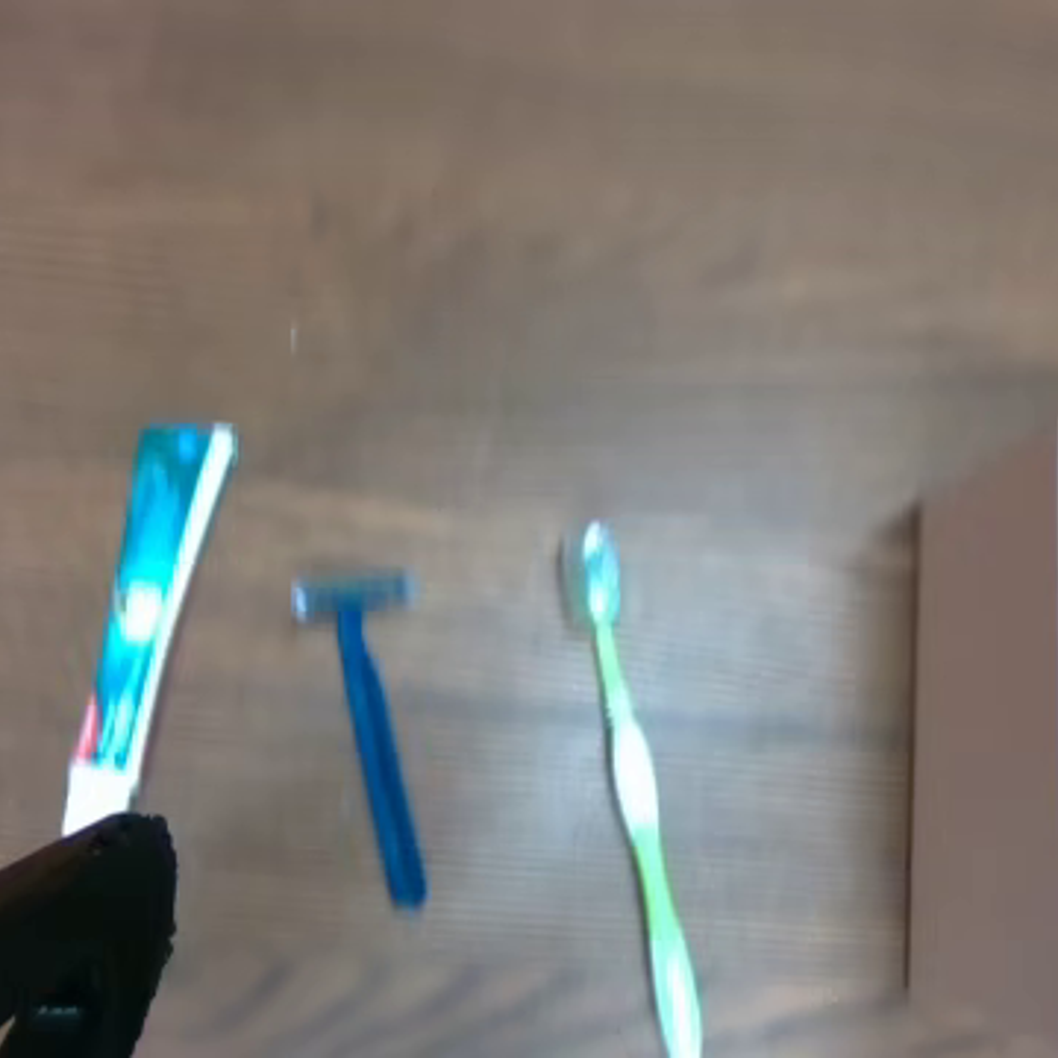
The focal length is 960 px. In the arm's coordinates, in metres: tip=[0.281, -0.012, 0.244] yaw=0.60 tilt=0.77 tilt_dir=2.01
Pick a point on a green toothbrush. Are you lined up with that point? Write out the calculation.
Green toothbrush: at (592, 559)
Where the gripper would land, going straight down: (502, 839)
Offset right in the image ≈ 0.027 m
Offset up in the image ≈ 0.096 m
Image right, in the arm's axes = (cos(yaw), sin(yaw)) = (cos(0.60), sin(0.60)) = (0.825, 0.565)
Image up, in the arm's axes = (-sin(yaw), cos(yaw)) = (-0.565, 0.825)
Move = offset right × image right + offset up × image up = 0.027 × (0.825, 0.565) + 0.096 × (-0.565, 0.825) = (-0.032, 0.094) m
Target = tip + move = (0.281, -0.012) + (-0.032, 0.094) = (0.249, 0.082) m
Length of the move = √((-0.032)² + 0.094²) = 0.099 m
Lined up (within 0.02 m)? 0.099 ≥ 0.02, so no
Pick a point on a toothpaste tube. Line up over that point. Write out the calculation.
Toothpaste tube: at (186, 454)
Where the gripper would land, going straight down: (502, 839)
Offset right in the image ≈ -0.119 m
Offset up in the image ≈ 0.130 m
Image right, in the arm's axes = (cos(yaw), sin(yaw)) = (cos(0.60), sin(0.60)) = (0.825, 0.565)
Image up, in the arm's axes = (-sin(yaw), cos(yaw)) = (-0.565, 0.825)
Move = offset right × image right + offset up × image up = -0.119 × (0.825, 0.565) + 0.130 × (-0.565, 0.825) = (-0.172, 0.040) m
Target = tip + move = (0.281, -0.012) + (-0.172, 0.040) = (0.109, 0.028) m
Length of the move = √((-0.172)² + 0.040²) = 0.177 m
Lined up before moving (within 0.02 m)? 0.177 ≥ 0.02, so no
